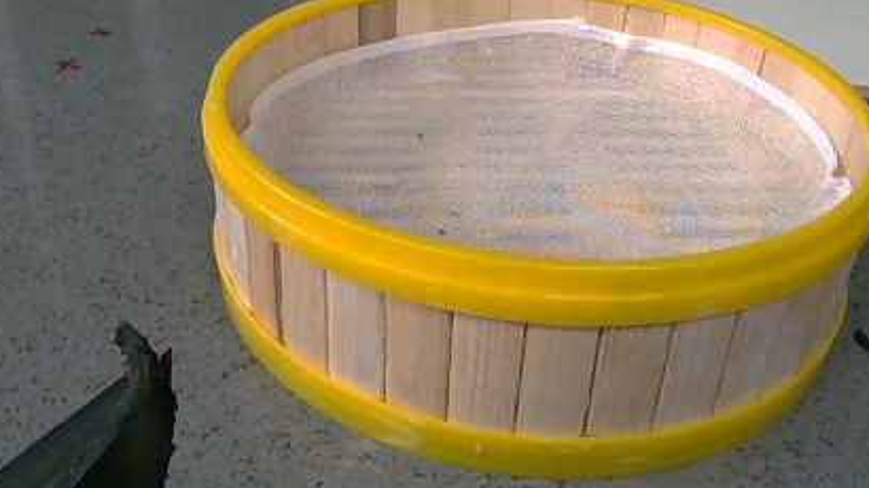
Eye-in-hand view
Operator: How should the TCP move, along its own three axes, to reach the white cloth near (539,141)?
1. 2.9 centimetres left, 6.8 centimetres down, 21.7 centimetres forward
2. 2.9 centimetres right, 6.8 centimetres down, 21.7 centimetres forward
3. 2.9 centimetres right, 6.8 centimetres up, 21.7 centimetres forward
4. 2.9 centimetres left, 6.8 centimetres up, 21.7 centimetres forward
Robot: 2
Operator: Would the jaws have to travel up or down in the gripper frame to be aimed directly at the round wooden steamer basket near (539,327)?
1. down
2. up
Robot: 1
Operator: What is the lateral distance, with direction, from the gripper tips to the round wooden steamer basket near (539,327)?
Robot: 1.4 centimetres right
